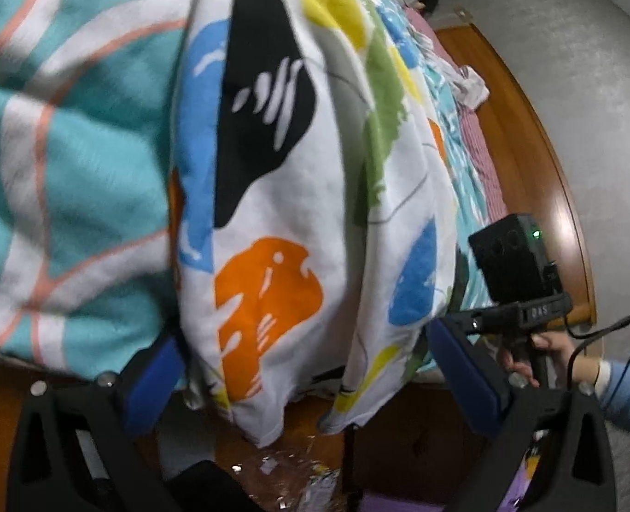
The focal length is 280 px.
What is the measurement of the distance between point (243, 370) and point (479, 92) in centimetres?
140.3

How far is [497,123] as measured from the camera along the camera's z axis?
38.88 inches

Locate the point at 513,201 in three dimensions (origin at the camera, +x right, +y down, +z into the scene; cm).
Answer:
(78.9, -20.7, 90.1)

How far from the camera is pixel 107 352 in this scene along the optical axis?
81 mm

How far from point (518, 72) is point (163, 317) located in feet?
5.758

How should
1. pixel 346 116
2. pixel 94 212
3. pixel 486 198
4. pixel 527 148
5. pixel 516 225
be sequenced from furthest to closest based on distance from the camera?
1. pixel 527 148
2. pixel 486 198
3. pixel 516 225
4. pixel 346 116
5. pixel 94 212

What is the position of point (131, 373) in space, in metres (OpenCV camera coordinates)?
(-0.055, 0.037, 0.067)

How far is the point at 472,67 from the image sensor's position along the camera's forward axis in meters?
1.105

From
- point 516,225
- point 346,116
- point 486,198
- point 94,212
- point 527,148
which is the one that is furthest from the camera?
point 527,148

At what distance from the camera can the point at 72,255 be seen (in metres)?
0.062

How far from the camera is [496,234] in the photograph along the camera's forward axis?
239 mm

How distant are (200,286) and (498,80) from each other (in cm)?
163.6

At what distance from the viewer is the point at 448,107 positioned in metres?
0.605

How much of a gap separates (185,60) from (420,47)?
104.3 cm

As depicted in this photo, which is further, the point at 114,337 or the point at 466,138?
the point at 466,138

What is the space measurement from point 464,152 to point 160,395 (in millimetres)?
776

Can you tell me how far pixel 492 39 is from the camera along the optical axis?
1.076 m

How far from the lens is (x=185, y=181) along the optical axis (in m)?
0.073

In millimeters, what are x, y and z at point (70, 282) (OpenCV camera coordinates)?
(-76, 9, 63)

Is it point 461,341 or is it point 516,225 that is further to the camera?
point 516,225

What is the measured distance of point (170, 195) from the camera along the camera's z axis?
0.076 metres

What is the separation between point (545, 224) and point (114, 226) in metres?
1.204
